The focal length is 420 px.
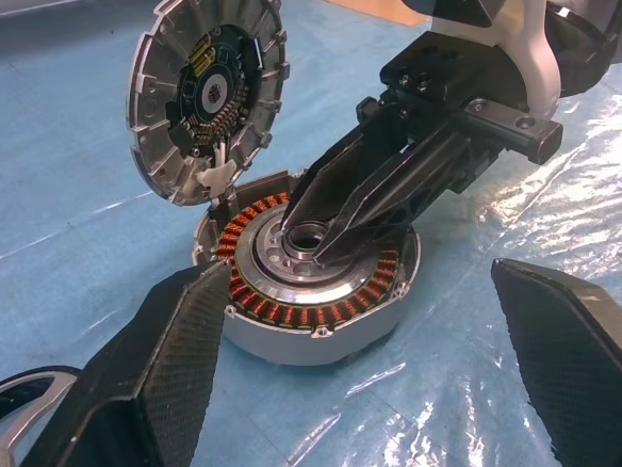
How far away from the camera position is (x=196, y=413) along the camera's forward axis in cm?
8.0

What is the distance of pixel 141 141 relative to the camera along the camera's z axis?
0.405 ft

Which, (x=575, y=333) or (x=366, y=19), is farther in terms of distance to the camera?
(x=366, y=19)

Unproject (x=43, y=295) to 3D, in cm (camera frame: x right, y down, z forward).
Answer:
(-12.6, 3.0, 19.6)

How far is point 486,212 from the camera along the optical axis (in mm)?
244

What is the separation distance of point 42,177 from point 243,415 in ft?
0.661

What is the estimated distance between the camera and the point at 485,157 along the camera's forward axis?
0.170 m

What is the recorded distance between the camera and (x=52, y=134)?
292mm

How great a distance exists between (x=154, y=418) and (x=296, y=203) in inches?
4.45

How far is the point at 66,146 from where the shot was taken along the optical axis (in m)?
0.282

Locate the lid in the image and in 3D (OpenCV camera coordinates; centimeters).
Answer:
(201, 82), at (-3.7, -5.2, 14.4)

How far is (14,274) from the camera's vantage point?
20.4 cm

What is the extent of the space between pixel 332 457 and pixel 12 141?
0.293 m

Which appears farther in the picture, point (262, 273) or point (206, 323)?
point (262, 273)

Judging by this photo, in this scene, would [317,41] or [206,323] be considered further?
[317,41]

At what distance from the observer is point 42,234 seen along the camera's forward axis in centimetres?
22.3

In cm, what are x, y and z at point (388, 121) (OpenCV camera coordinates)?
(3.2, -4.7, 17.4)

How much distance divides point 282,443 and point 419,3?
0.559 feet

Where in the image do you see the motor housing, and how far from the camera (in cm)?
[313, 339], 14.6 cm
